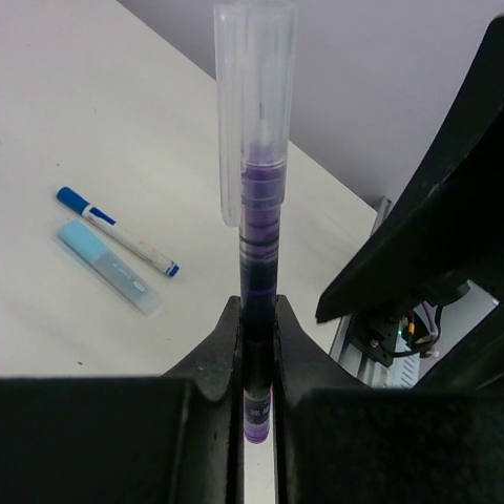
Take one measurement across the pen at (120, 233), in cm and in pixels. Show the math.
Physical span ≈ 14.5 cm
Edge pixels: (58, 190), (175, 272)
Span in pixels = √((175 − 58)² + (272 − 190)²) = 143 px
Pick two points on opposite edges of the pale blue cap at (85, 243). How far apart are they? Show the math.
Physical span ≈ 4.7 cm
Edge pixels: (64, 224), (99, 256)
Span in pixels = √((99 − 64)² + (256 − 224)²) = 47 px
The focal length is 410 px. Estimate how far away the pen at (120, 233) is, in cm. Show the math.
Distance from the camera = focal length × physical span ÷ span in pixels = 410 × 14.5 ÷ 143 = 41.6 cm
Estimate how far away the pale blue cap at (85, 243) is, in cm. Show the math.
Distance from the camera = focal length × physical span ÷ span in pixels = 410 × 4.7 ÷ 47 = 41.0 cm
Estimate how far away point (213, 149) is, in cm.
62.0
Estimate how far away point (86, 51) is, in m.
0.604
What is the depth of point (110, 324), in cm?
37.1
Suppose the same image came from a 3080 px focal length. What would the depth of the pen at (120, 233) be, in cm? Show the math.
Distance from the camera = focal length × physical span ÷ span in pixels = 3080 × 14.5 ÷ 143 = 312.3 cm
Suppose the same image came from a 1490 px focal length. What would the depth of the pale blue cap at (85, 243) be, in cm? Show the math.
Distance from the camera = focal length × physical span ÷ span in pixels = 1490 × 4.7 ÷ 47 = 149.0 cm
